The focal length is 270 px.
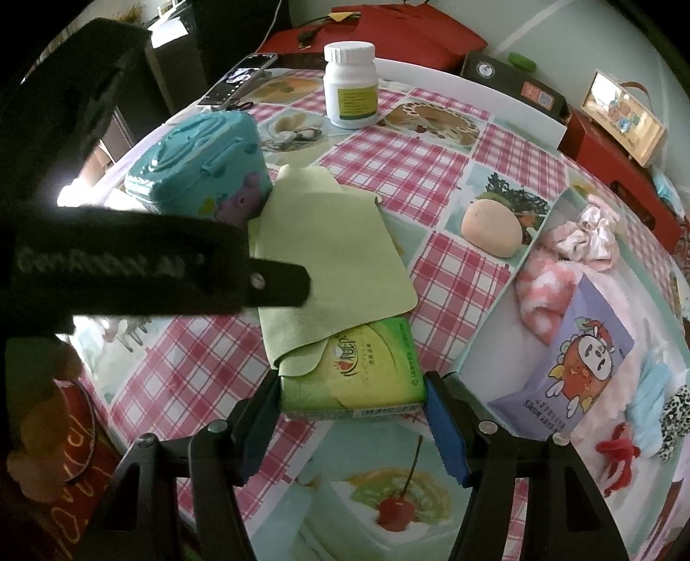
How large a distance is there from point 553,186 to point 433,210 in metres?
0.176

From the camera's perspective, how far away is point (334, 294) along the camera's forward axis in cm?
12.9

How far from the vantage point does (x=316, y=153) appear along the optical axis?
224mm

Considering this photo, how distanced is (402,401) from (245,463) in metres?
0.067

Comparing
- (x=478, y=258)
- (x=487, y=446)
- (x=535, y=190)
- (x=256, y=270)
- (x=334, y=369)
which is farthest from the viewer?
(x=535, y=190)

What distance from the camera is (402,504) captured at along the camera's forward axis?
10.7 centimetres

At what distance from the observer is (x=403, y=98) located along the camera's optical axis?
0.283 meters

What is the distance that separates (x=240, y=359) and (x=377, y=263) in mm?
96

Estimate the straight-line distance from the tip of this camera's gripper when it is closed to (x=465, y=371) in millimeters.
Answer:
63

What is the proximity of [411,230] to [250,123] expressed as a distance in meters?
0.128

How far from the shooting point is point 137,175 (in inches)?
4.11

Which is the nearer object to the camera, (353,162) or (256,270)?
(256,270)

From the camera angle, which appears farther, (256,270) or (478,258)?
(478,258)

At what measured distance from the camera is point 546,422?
102 mm

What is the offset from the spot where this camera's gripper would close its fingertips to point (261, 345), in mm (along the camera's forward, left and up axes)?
(19, 53, 12)

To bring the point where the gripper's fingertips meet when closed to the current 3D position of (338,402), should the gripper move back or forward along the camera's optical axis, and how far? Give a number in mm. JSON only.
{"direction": "back", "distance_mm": 26}

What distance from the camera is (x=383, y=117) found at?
26.0 centimetres

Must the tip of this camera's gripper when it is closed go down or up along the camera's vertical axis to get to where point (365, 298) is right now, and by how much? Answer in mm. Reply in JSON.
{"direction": "up", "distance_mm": 39}

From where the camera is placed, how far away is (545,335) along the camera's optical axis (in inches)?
5.22

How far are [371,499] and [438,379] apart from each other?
0.073 metres

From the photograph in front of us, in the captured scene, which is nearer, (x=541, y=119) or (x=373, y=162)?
(x=373, y=162)

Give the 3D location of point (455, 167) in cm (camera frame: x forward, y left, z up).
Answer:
(21.5, -10.2, 13.1)

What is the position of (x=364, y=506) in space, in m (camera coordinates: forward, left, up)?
(0.107, -0.008, -0.103)

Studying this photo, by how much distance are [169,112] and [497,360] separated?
863mm

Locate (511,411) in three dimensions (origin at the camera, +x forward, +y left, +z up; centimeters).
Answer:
(11.2, -8.5, -5.6)

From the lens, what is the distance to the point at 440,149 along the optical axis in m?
0.228

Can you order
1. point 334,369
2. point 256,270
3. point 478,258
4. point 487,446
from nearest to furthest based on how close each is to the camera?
point 487,446 → point 256,270 → point 334,369 → point 478,258
